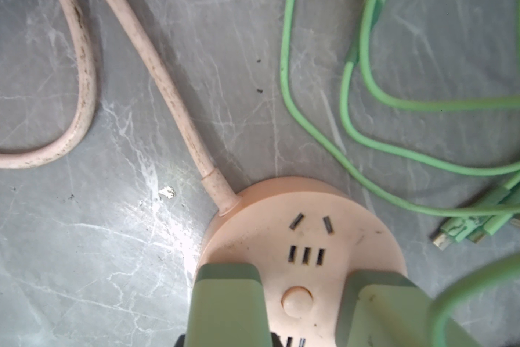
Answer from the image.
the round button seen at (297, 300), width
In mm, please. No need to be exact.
13 millimetres
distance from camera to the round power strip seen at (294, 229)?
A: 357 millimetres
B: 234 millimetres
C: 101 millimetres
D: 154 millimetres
C
